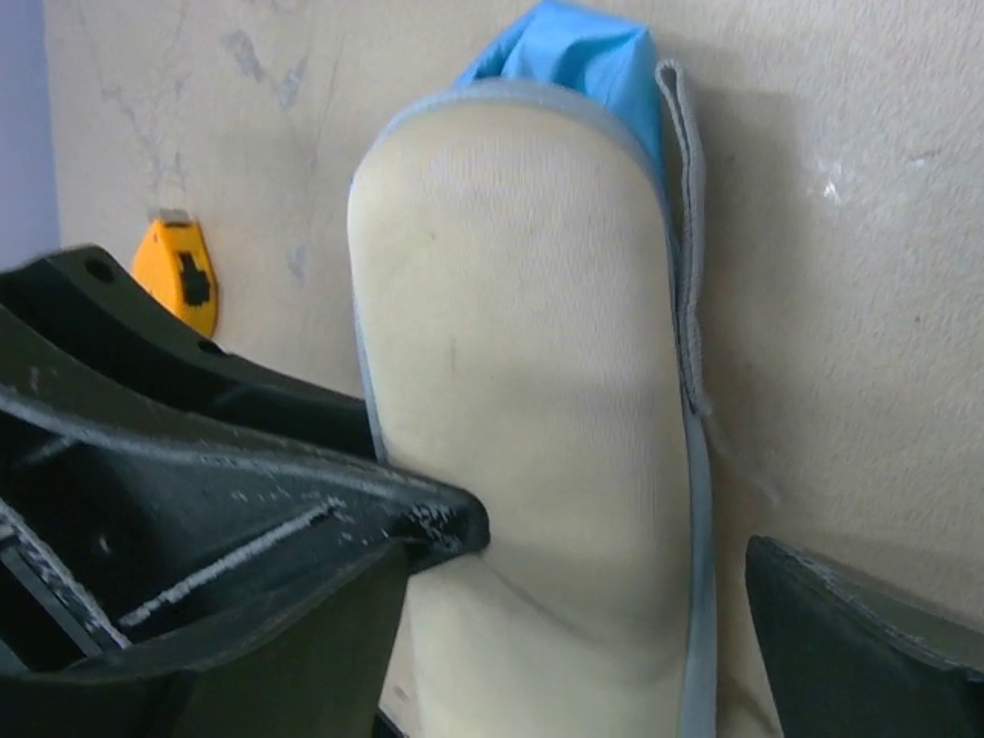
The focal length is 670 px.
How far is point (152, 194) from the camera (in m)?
0.373
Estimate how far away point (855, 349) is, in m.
0.143
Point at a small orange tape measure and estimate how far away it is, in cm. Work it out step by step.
Location: (169, 268)
Edges: (144, 237), (217, 293)
Apparent span = √((217 - 144)² + (293 - 237)²) = 92 px
Physical span ≈ 4.7 cm
Depth = focal length · physical span / apparent span = 670 · 4.7 / 92 = 34.2 cm
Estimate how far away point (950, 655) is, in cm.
7.2
